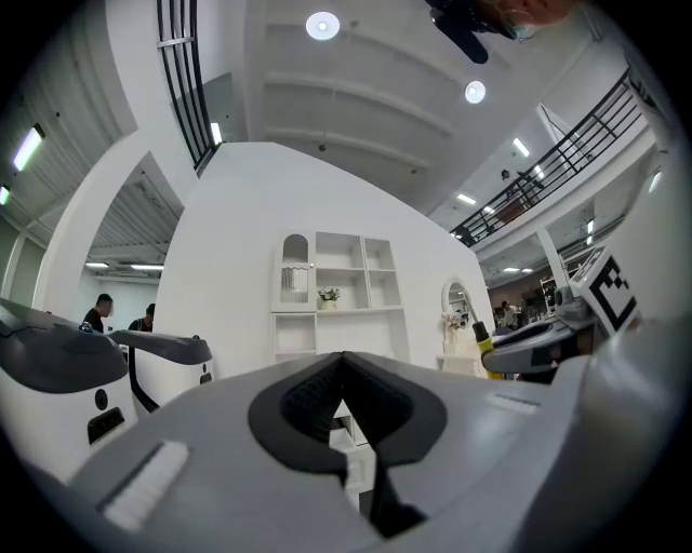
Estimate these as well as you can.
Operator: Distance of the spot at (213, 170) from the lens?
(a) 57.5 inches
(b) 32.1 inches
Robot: a
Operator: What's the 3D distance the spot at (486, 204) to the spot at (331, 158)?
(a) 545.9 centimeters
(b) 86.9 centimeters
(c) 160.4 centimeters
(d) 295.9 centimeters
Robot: a
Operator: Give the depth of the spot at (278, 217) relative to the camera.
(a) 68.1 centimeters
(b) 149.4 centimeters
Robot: b
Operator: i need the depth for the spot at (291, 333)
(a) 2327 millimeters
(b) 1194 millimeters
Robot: b
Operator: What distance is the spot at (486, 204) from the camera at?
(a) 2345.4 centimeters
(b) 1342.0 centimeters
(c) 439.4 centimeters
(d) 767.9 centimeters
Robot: c
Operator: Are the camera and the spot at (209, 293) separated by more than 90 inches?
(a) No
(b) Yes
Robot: a
